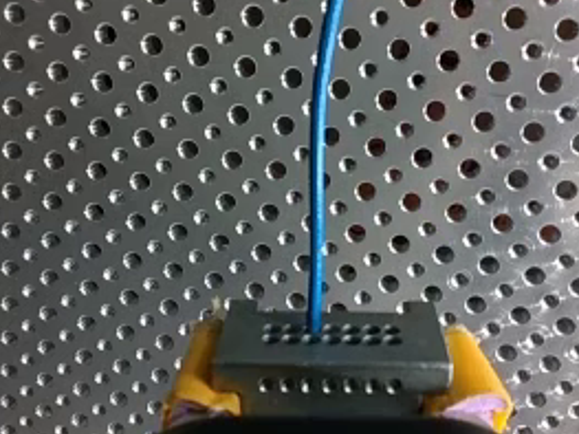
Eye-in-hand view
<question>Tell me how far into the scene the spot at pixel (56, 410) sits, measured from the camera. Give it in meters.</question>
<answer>0.357</answer>
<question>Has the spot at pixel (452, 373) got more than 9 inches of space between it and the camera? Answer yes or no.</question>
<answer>no</answer>
